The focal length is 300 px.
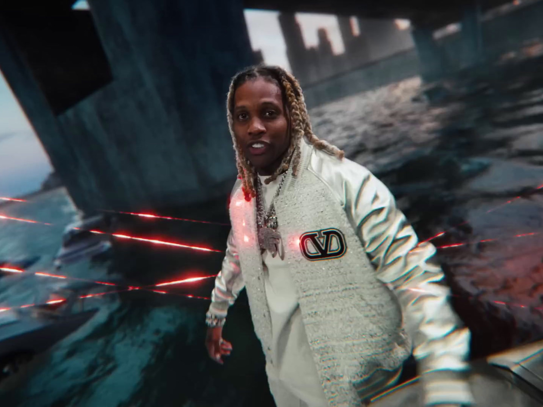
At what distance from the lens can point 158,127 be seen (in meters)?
7.18

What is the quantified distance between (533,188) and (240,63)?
6.68m

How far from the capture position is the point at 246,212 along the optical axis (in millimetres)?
1421

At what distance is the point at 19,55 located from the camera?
7.47 m

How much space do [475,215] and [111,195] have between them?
8918 mm

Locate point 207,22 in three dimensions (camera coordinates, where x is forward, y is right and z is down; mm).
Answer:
(7185, -1487, -4238)

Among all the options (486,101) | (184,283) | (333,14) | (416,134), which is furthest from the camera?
(333,14)

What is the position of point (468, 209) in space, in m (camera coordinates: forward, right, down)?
(4.19, 2.83, 0.09)

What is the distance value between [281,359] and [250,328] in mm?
1964

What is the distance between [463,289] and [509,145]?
538 cm

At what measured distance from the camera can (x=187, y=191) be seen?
7.63 m

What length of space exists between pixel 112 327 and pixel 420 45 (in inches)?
1469

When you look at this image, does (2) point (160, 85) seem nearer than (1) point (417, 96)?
Yes

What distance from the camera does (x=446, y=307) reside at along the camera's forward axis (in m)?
0.96

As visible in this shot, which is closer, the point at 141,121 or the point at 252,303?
the point at 252,303

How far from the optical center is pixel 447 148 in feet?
25.1

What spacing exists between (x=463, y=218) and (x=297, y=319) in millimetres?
3731

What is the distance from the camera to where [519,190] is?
4.30 m

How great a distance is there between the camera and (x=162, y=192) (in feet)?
26.0

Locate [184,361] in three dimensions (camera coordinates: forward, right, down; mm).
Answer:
(3180, -891, 1634)

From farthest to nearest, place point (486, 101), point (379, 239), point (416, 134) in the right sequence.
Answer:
point (486, 101), point (416, 134), point (379, 239)

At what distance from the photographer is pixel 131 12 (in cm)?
644

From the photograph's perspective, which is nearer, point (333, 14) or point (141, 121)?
point (141, 121)
